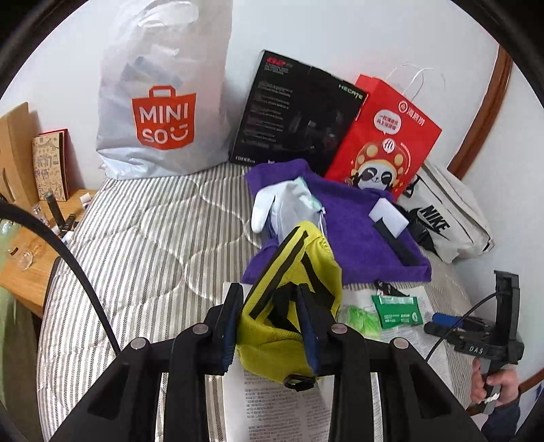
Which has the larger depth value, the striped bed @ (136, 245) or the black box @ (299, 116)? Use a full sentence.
In this photo, of the striped bed @ (136, 245) and the black box @ (299, 116), the more distant one is the black box.
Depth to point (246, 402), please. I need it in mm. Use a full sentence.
The range from the camera to point (246, 402) is 148 mm.
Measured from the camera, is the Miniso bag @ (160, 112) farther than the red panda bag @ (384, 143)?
Nope
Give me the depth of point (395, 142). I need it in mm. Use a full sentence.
Point (395, 142) lies at roughly 369 mm from the camera.
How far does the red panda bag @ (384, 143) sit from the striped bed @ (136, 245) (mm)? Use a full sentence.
As the crow flies, the striped bed @ (136, 245) to the red panda bag @ (384, 143) is 492 mm.
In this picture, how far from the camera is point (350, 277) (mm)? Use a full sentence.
Point (350, 277) has a depth from the camera of 263 mm.
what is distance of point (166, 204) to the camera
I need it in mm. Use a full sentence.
Along the camera's viewing axis, point (166, 204) is 283 mm out.
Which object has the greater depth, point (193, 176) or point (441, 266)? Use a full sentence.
Depth comparison of point (193, 176) and point (441, 266): the farther is point (441, 266).
